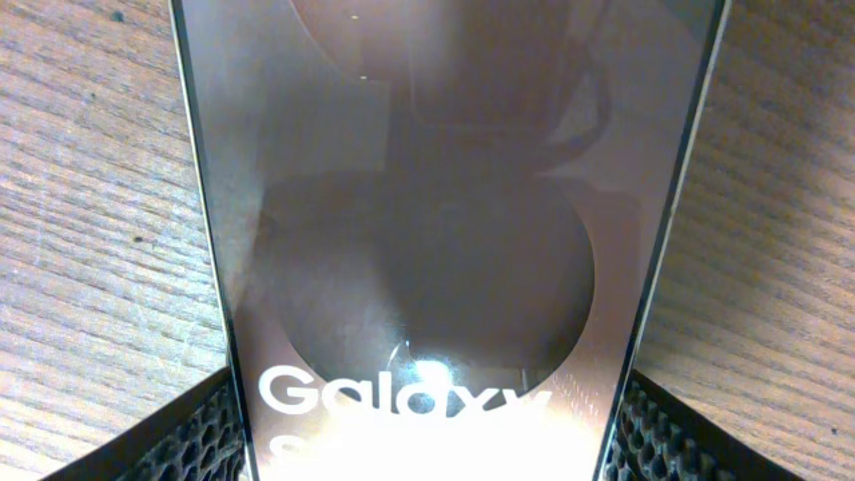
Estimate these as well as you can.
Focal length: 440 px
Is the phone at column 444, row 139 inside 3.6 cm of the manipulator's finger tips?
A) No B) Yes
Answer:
A
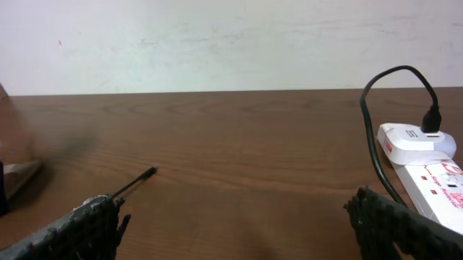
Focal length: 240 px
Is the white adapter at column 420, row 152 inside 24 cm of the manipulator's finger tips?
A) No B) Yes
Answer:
A
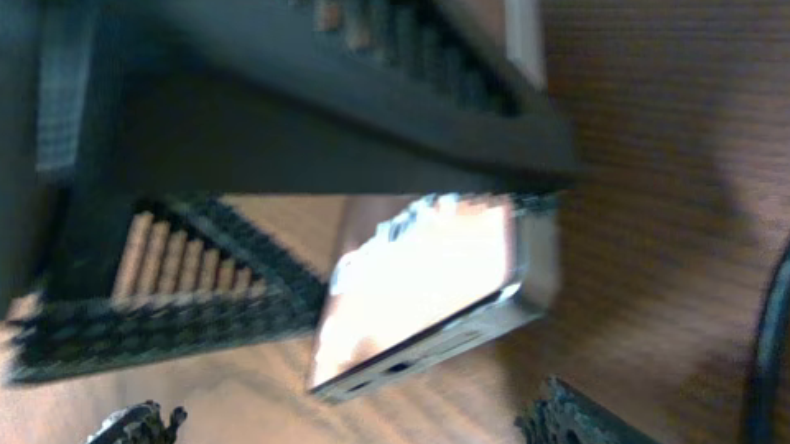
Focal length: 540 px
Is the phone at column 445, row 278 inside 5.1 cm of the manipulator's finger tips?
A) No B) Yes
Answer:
B
